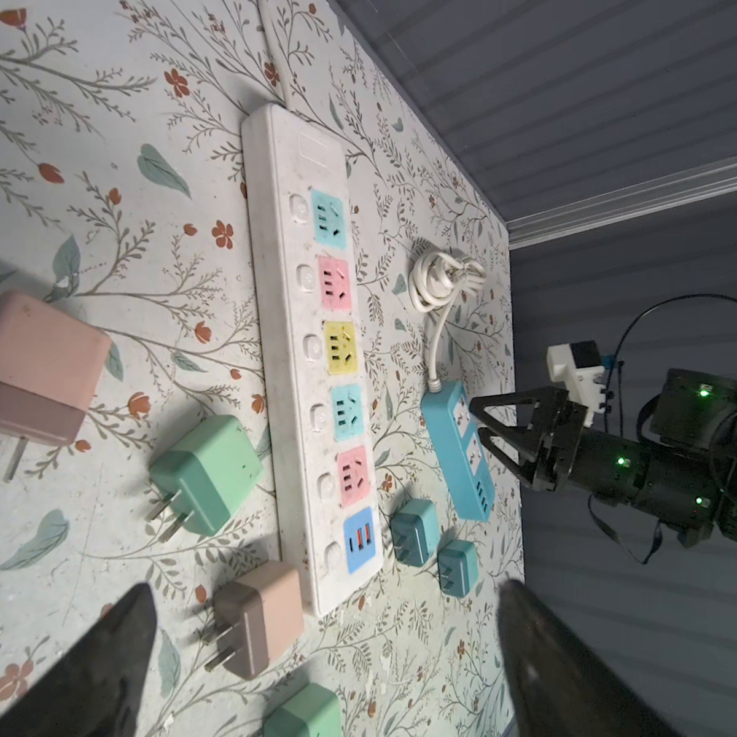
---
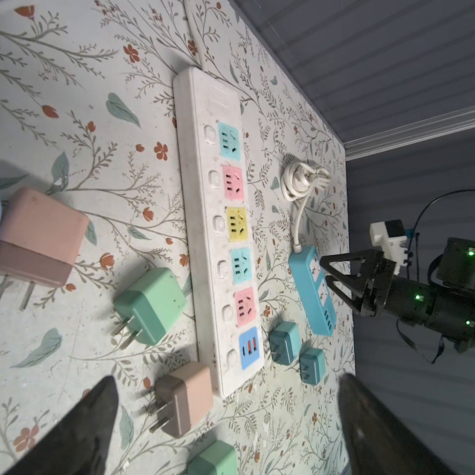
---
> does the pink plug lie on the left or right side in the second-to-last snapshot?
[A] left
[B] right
A
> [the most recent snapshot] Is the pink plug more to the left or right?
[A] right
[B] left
B
